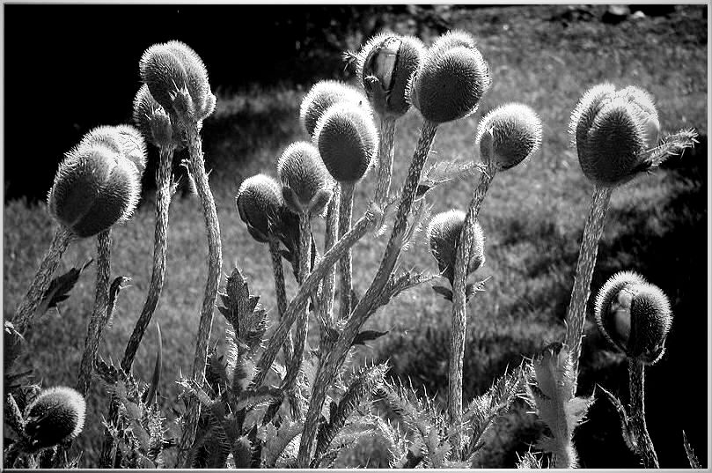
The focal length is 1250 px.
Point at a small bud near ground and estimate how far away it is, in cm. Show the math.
Position in the image: (634, 316)
Endpoints: (613, 276), (656, 360)
Apparent span = sqrt((656 - 613)^2 + (360 - 276)^2) = 94 px
Physical span: about 3.5 cm
Depth = focal length * physical span / apparent span = 1250 * 3.5 / 94 = 46.5 cm
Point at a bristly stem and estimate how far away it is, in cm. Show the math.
Position in the image: (368, 297)
Endpoints: (297, 463), (436, 125)
Apparent span = sqrt((436 - 297)^2 + (463 - 125)^2) = 365 px
Physical span: about 13.1 cm
Depth = focal length * physical span / apparent span = 1250 * 13.1 / 365 = 44.9 cm
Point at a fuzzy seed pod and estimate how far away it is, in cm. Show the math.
Position in the image: (613, 133)
Endpoints: (605, 186), (621, 89)
Apparent span = sqrt((621 - 605)^2 + (186 - 89)^2) = 98 px
Physical span: about 3.5 cm
Depth = focal length * physical span / apparent span = 1250 * 3.5 / 98 = 44.6 cm
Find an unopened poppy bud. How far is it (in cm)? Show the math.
Position in the image: (55, 417)
Endpoints: (28, 439), (80, 395)
Apparent span = sqrt((80 - 28)^2 + (439 - 395)^2) = 68 px
Physical span: about 2.5 cm
Depth = focal length * physical span / apparent span = 1250 * 2.5 / 68 = 46.0 cm
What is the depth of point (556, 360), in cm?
44.7
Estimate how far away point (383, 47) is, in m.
0.46
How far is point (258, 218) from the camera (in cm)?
49.5
